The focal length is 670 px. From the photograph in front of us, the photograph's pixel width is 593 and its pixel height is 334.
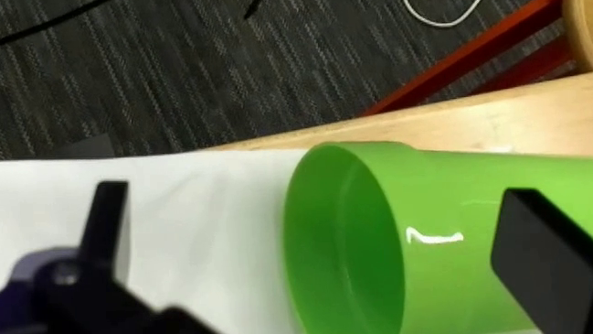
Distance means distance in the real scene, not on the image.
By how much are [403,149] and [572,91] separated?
0.179 m

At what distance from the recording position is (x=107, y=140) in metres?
1.318

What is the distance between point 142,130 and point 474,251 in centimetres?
122.1

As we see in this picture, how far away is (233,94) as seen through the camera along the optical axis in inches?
58.70

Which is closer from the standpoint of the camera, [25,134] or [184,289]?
[184,289]

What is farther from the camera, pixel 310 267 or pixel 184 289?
pixel 310 267

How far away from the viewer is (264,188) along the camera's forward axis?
1.001ft

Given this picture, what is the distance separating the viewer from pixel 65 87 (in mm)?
1356

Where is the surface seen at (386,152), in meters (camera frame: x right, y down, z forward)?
(0.032, -0.006, 0.254)

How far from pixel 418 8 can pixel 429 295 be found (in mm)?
1582

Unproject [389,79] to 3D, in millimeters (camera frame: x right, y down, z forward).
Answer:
(218, -211, 1646)

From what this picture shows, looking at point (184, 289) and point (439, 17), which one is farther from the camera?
point (439, 17)

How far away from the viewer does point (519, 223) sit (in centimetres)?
16.0

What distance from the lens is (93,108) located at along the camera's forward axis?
1367 millimetres

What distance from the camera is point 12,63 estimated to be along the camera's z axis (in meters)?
1.326

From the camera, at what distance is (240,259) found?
29.8cm

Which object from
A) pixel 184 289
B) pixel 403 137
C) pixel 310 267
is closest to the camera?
pixel 184 289

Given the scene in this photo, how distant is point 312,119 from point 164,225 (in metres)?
1.271

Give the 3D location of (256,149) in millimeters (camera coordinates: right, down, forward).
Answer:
(-19, -8, 305)

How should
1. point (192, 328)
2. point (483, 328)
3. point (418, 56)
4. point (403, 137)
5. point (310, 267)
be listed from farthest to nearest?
point (418, 56), point (403, 137), point (310, 267), point (483, 328), point (192, 328)

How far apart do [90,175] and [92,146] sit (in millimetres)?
1070

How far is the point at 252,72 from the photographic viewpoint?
4.992ft

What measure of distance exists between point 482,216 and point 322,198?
7.9 cm
